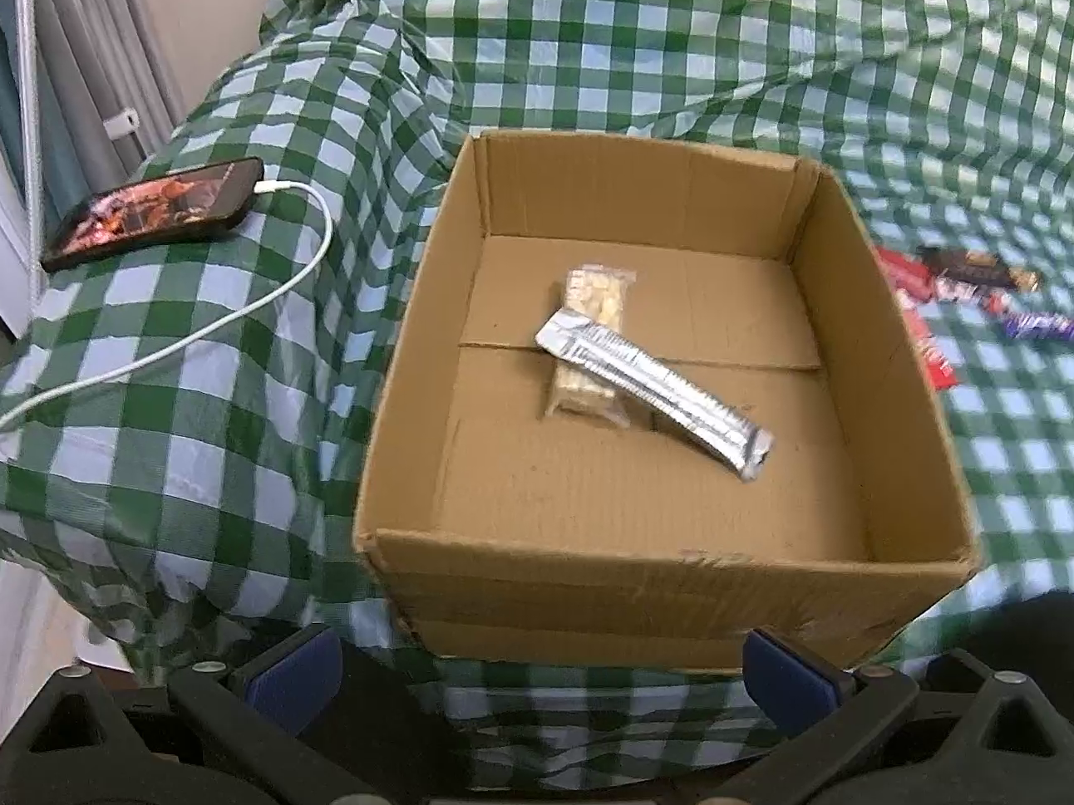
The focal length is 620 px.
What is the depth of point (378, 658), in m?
0.356
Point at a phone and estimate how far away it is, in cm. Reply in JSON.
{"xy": [191, 205], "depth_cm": 30.7}
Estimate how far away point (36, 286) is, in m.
0.514
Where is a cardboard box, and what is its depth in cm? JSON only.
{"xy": [856, 478], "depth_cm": 36.5}
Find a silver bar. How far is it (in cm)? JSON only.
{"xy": [570, 336], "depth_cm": 37.8}
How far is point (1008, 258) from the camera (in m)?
0.534
